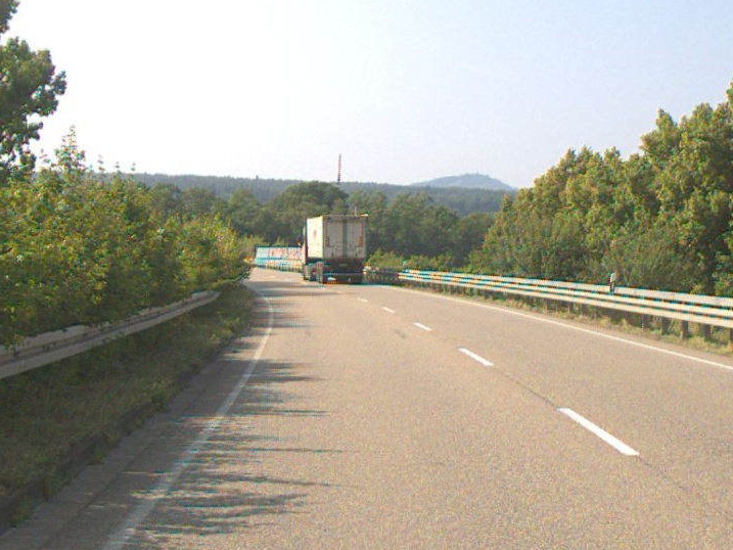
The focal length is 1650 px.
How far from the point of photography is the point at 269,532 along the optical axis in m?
9.46

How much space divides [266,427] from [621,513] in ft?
19.4

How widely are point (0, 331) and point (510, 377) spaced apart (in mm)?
11216

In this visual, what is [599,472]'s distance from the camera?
12.0 m

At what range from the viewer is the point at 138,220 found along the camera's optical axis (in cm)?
2268

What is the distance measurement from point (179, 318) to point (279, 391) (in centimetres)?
1058

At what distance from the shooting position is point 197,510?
10.3 m

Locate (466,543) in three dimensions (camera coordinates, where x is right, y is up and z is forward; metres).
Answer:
(0.55, -1.40, 9.04)

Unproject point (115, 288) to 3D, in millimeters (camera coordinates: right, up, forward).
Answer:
(-2887, -150, 19015)

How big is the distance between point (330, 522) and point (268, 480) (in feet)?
6.27

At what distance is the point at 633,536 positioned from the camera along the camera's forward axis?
9.28m

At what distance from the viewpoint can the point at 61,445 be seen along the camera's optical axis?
1205 centimetres

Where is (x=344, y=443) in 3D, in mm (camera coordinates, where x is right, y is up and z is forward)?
(-193, -1371, 14180)

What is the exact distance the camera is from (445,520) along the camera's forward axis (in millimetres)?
9854

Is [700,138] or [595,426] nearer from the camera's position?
[595,426]

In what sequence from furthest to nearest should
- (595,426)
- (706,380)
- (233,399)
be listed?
1. (706,380)
2. (233,399)
3. (595,426)

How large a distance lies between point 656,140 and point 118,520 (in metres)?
69.4

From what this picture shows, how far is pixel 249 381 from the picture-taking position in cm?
2142

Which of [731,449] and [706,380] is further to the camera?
[706,380]

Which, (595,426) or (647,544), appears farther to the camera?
(595,426)

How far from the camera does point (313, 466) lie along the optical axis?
1245cm

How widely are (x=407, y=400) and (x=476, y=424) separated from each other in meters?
2.84

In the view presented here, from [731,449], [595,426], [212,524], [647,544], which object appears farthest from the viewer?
[595,426]
